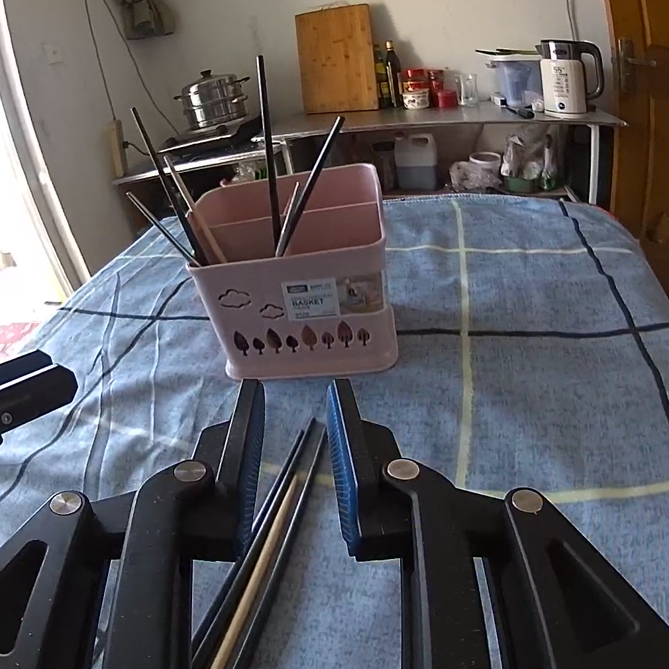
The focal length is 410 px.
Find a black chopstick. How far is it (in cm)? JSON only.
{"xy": [296, 205], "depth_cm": 25.5}
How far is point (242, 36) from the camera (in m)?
1.499
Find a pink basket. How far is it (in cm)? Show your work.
Position in the image: (303, 313)
Edges: (196, 286), (384, 266)
Apparent span = √((384 - 196)² + (286 - 266)²) = 189 px
Physical span ≈ 13.7 cm
Distance = focal length · physical span / apparent span = 410 · 13.7 / 189 = 29.7 cm
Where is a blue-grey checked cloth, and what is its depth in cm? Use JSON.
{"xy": [546, 367], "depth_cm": 26.4}
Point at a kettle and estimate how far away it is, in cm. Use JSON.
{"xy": [568, 98], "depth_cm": 87.1}
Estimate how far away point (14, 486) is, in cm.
26.0
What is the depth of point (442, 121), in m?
1.066
